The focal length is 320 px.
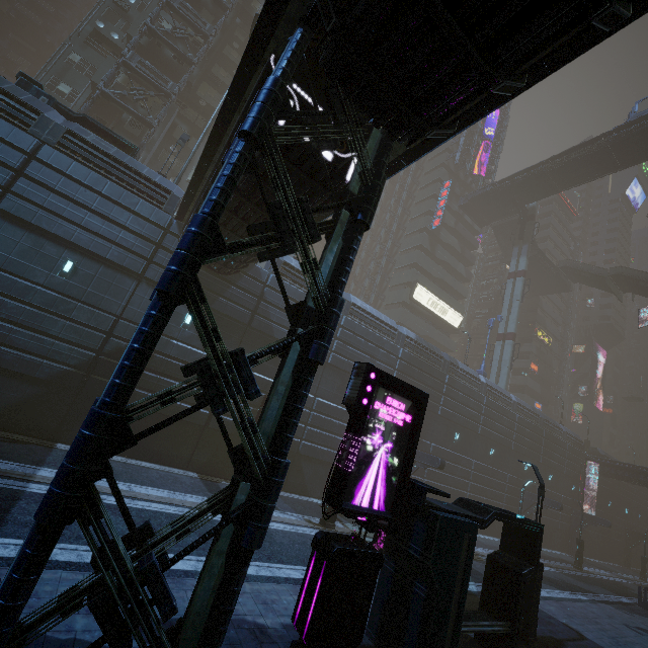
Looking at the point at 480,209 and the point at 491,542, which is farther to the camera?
the point at 480,209

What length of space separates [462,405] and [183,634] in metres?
28.3

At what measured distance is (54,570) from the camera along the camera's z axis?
21.6 feet

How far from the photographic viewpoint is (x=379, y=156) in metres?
7.14

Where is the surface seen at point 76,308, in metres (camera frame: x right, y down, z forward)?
(-11.31, -0.72, 14.80)

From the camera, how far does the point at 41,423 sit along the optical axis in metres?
14.0

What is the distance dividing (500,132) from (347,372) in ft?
182

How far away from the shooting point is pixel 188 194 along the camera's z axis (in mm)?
15055

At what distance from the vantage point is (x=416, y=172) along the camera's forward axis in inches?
2153

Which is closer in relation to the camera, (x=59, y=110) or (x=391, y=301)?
(x=59, y=110)

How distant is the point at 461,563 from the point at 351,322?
16528 mm

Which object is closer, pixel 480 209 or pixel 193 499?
pixel 193 499

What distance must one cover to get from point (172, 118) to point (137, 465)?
101 ft

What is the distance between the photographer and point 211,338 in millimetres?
4844

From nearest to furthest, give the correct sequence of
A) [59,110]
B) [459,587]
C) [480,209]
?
1. [459,587]
2. [59,110]
3. [480,209]

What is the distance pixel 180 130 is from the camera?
31797 millimetres

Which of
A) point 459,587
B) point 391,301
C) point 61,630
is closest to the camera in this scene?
point 61,630

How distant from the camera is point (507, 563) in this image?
10.0 m

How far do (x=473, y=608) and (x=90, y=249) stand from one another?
22057 mm

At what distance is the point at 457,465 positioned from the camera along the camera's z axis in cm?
2823

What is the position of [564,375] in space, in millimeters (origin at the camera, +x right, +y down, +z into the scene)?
(50283, 10692, 67750)

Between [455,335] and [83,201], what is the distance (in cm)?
5992

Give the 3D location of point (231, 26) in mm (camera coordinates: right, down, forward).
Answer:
(-10044, -32216, 35125)
